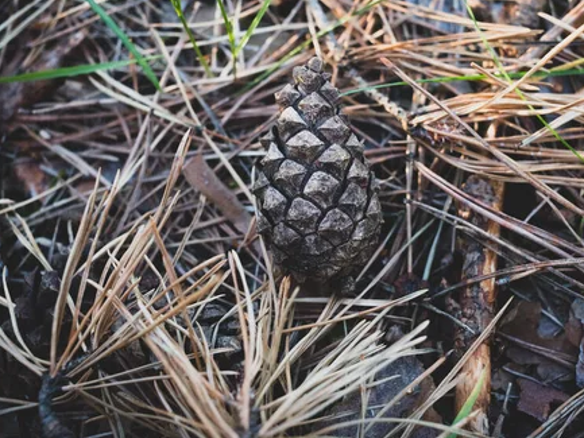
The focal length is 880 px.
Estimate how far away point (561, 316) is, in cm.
19.2
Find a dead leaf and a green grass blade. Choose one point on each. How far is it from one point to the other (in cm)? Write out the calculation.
Dead leaf: at (216, 192), depth ≈ 20.3 cm
Green grass blade: at (498, 76), depth ≈ 19.9 cm
Offset across the image ≈ 7.0 cm
Depth offset = 20.3 − 19.9 = 0.4 cm
Distance = √(offset across the image² + depth offset²) = √(7.0² + 0.4²) = 7.0 cm
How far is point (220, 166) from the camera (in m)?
0.206
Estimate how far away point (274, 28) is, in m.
0.222
